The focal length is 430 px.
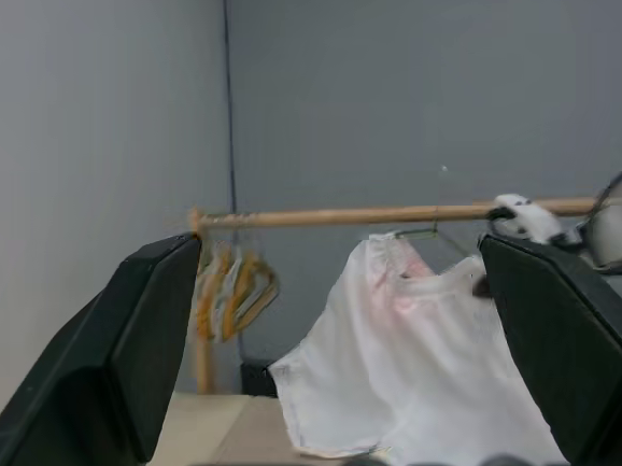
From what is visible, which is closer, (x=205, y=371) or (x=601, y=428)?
(x=601, y=428)

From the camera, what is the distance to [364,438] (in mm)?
563

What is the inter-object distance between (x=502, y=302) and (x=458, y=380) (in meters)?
0.51

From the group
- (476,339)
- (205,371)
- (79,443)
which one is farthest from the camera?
(205,371)

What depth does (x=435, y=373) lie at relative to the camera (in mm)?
566

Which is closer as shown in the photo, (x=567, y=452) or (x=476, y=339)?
(x=567, y=452)

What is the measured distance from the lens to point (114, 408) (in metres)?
0.07

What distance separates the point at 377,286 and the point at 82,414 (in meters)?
0.56

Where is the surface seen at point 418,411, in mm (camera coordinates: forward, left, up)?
(565, -141, -237)

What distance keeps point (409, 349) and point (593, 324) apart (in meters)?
0.54

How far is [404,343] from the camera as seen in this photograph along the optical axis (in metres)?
0.58

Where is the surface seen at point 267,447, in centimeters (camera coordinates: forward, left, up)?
(58.5, 6.0, -29.6)

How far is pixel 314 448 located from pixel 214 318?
23.6 centimetres

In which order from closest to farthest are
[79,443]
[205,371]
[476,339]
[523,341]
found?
1. [79,443]
2. [523,341]
3. [476,339]
4. [205,371]

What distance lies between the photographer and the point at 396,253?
61.9 centimetres

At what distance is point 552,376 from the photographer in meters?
0.08

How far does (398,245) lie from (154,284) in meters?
0.57

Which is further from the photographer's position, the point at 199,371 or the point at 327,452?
the point at 199,371

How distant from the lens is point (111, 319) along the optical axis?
0.215 feet

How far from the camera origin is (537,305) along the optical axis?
0.08m

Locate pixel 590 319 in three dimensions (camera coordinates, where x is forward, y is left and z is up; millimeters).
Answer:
(68, -44, -14)

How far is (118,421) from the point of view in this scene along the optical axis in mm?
67
